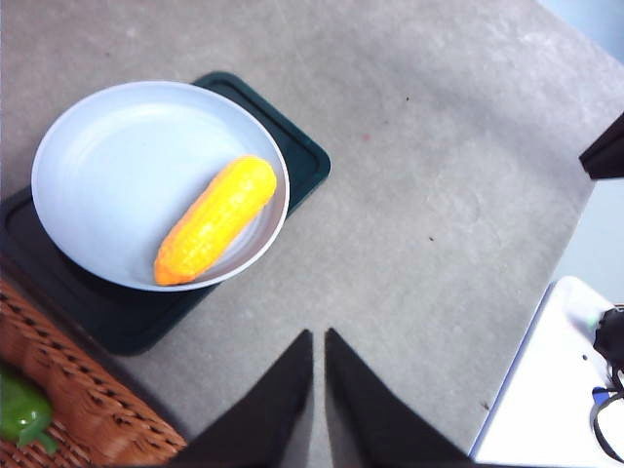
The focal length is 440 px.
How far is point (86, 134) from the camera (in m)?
0.378
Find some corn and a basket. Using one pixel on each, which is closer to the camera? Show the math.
Corn: pixel (241, 189), depth ≈ 36.0 cm
Basket: pixel (102, 426), depth ≈ 27.0 cm
Comparison: 27.0 < 36.0
Closer: basket
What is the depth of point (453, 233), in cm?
46.9
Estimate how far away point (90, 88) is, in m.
0.423
